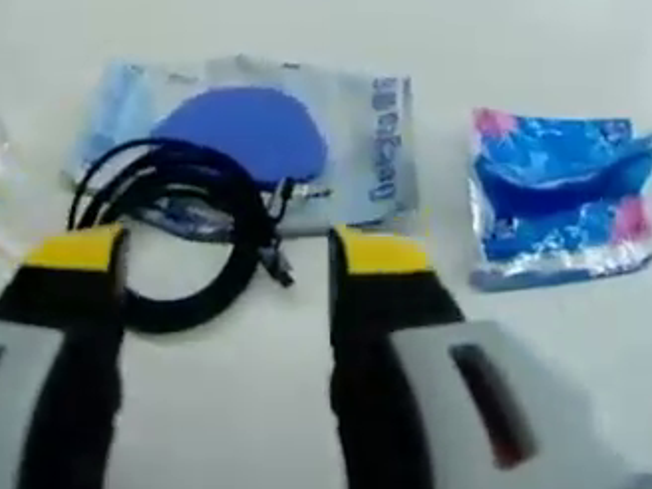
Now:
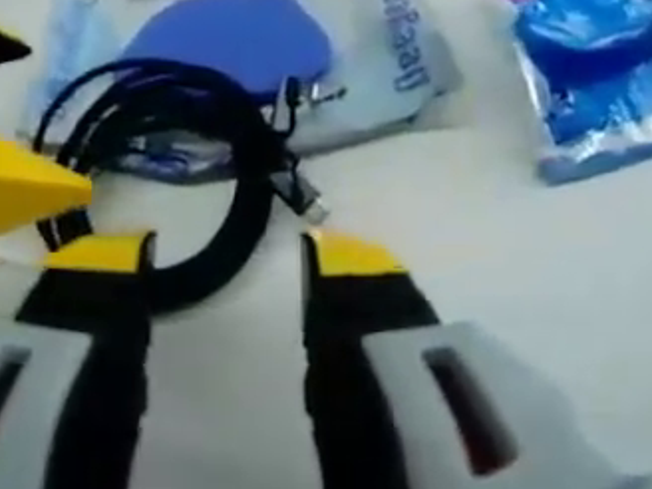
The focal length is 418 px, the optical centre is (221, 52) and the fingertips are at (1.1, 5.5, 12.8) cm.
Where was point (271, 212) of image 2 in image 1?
[253, 275]
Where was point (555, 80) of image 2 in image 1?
[502, 210]
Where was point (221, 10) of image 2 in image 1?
[245, 106]
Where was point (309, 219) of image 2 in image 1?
[281, 285]
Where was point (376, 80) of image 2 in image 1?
[356, 188]
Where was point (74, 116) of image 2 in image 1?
[112, 169]
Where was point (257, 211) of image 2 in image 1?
[243, 273]
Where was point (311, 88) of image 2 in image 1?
[302, 186]
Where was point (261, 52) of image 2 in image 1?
[269, 149]
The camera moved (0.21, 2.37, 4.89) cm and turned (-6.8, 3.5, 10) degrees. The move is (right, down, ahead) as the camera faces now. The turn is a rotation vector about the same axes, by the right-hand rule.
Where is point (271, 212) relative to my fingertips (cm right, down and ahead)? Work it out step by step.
Match in image 1: (253, 275)
Lens distortion: too large to triangulate
Depth ≈ 14.7 cm
Right of the camera ≈ 1.9 cm
Down from the camera ≈ 6.0 cm
Offset = (right, down, depth) - fingertips = (1.9, 6.0, 14.7) - (1.1, 5.5, 12.8) = (0.8, 0.5, 1.9) cm
Between the fingers? no
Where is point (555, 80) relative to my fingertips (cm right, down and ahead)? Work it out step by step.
Match in image 1: (502, 210)
Lens distortion: too large to triangulate
Depth ≈ 13.6 cm
Right of the camera ≈ 14.3 cm
Down from the camera ≈ 1.2 cm
Offset = (right, down, depth) - fingertips = (14.3, 1.2, 13.6) - (1.1, 5.5, 12.8) = (13.2, -4.3, 0.8) cm
Between the fingers? no
